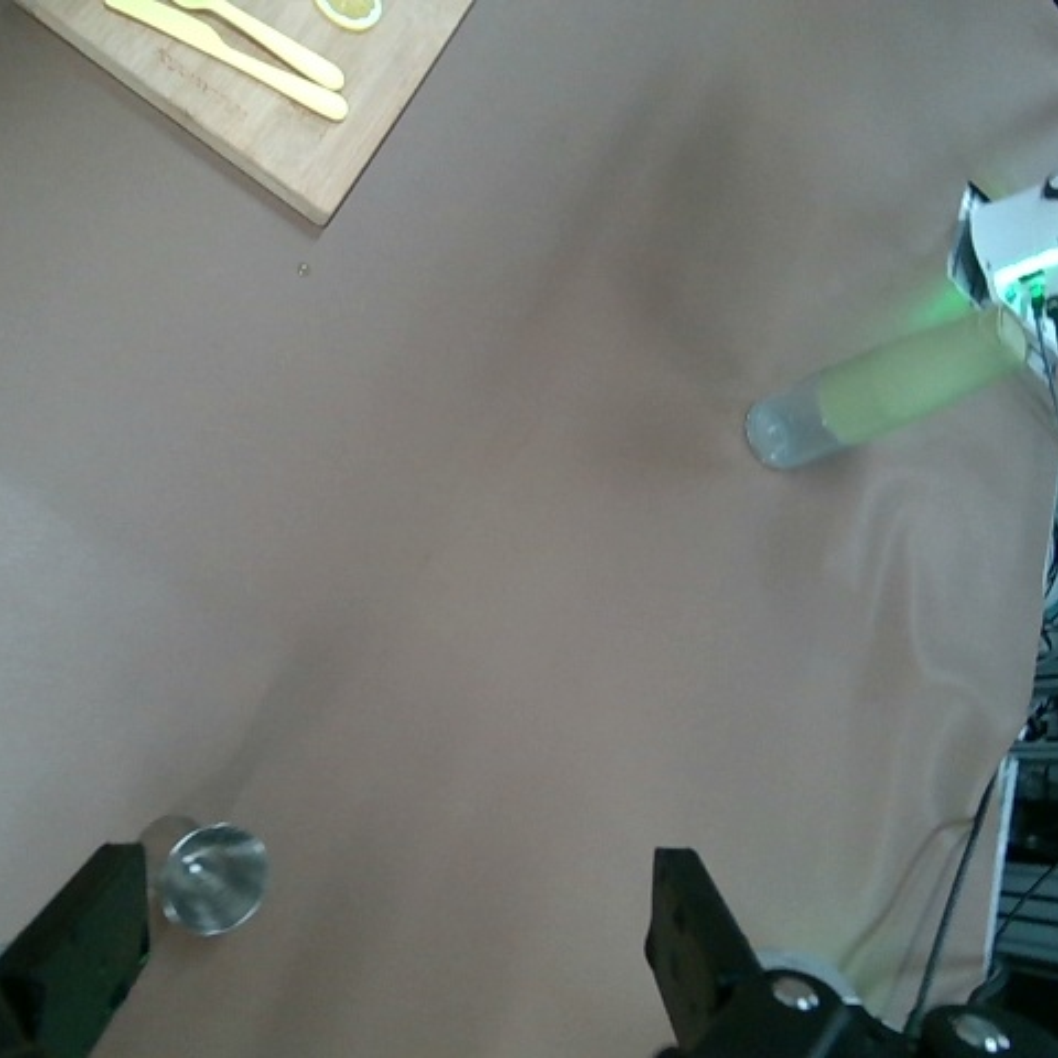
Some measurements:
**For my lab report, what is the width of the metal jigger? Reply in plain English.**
Approximately 4.8 cm.

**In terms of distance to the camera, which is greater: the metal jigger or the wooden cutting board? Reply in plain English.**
It would be the wooden cutting board.

